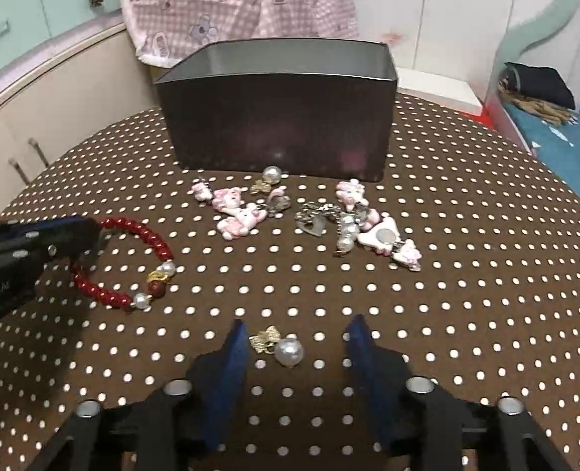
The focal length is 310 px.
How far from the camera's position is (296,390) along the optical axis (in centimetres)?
11.0

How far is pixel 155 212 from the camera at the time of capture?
183 mm

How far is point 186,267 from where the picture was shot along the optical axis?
0.153m

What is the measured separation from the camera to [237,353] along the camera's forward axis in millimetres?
96

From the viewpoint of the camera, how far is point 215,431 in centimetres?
6.5

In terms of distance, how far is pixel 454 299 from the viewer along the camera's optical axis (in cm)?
13.2

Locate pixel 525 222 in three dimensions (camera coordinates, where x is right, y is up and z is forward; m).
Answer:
(0.154, 0.011, 0.162)

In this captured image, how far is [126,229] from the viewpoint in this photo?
0.565 feet

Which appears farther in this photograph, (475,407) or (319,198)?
(319,198)

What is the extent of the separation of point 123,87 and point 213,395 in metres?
0.973

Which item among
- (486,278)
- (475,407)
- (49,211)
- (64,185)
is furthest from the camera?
(64,185)

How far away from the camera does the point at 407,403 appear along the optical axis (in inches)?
2.62

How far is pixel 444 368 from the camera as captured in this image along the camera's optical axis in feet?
0.362

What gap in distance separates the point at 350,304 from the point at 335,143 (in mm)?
92

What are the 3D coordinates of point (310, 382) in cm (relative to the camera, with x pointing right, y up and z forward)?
(0.8, -5.8, 11.2)

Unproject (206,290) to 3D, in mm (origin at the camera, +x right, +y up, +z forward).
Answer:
(-40, -26, 143)

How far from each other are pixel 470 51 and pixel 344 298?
151.7 centimetres

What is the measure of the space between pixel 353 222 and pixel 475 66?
1.493 meters

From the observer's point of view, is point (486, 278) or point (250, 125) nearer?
point (486, 278)

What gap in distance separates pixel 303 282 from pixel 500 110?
135.5cm

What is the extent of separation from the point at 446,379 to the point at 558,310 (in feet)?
0.284

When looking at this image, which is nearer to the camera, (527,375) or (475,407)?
(475,407)

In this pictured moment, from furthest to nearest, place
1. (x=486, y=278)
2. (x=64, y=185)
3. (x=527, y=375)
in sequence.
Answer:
1. (x=64, y=185)
2. (x=486, y=278)
3. (x=527, y=375)
